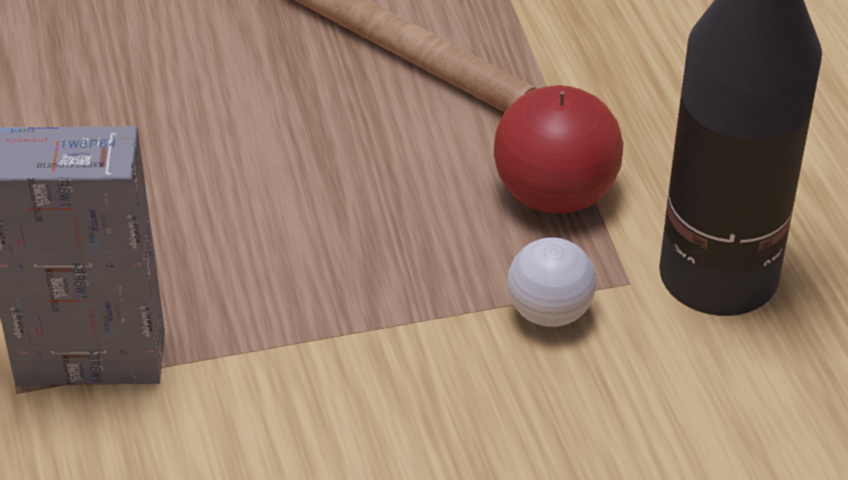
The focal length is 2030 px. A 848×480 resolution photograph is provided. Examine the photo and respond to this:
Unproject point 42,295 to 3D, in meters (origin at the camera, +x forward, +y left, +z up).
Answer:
(1.157, 0.218, -0.032)

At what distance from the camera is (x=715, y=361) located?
123.1 cm

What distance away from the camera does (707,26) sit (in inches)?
44.53

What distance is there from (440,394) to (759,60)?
0.277 metres

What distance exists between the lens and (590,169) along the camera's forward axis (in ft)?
4.160

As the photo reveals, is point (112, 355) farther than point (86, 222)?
Yes

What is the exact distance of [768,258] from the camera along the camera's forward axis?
122.9 cm

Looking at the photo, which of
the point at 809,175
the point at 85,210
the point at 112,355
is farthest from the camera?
the point at 809,175

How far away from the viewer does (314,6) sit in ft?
4.725

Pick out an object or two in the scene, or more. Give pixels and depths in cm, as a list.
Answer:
- box [78, 258]: 113.5 cm

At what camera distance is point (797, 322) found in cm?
125.3

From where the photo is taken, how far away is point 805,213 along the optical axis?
1.318 m

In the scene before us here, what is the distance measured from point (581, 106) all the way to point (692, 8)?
22.3cm

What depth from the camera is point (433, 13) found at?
145.5 centimetres

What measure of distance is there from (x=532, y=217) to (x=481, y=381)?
0.466ft

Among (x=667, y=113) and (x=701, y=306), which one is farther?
(x=667, y=113)

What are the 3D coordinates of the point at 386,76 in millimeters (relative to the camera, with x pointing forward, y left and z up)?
(1408, 26, 113)

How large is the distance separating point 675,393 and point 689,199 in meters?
0.117
